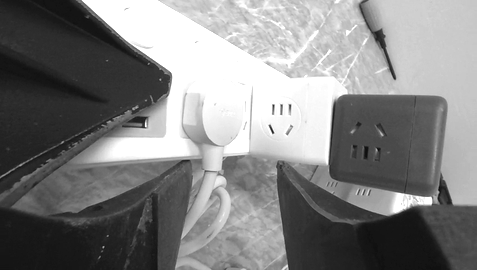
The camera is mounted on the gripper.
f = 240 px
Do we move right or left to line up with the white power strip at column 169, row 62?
left
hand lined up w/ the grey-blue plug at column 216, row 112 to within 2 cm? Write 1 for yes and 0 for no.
0
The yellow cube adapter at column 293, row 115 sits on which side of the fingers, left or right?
right
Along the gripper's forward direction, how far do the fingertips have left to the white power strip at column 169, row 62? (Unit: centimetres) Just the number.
2.3
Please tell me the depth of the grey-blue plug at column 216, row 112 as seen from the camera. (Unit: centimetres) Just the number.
13.1
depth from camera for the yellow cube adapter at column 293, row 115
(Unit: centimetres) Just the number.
16.8
